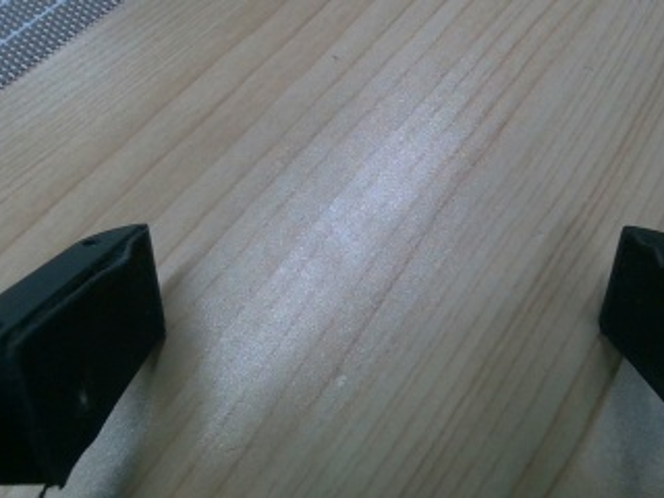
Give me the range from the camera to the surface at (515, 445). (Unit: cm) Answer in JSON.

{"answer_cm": 8.4}

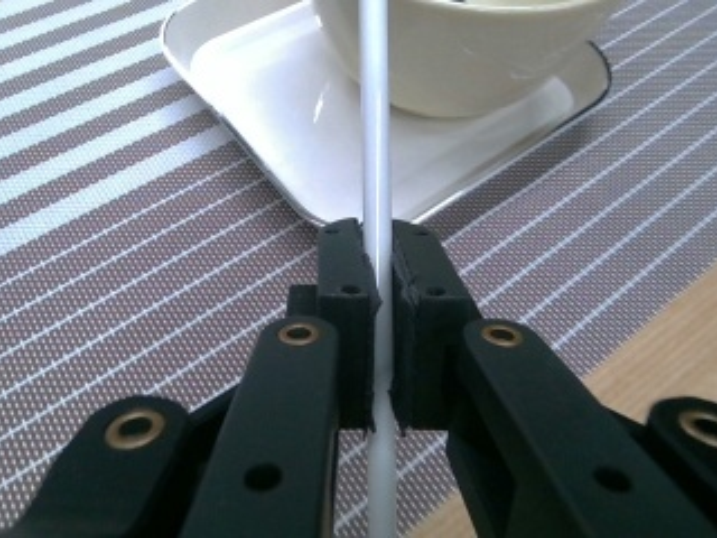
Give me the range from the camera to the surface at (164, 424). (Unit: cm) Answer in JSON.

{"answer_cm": 6.0}

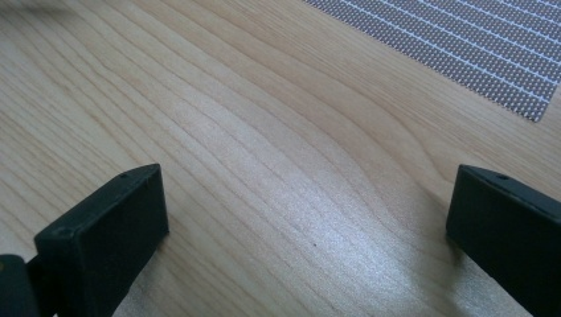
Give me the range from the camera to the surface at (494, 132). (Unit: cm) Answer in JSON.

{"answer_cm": 11.1}

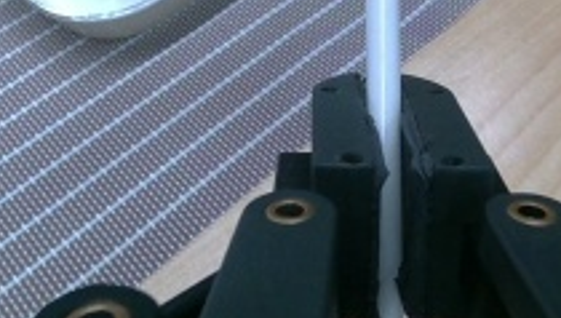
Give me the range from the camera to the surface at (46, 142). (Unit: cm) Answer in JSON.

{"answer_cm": 19.3}

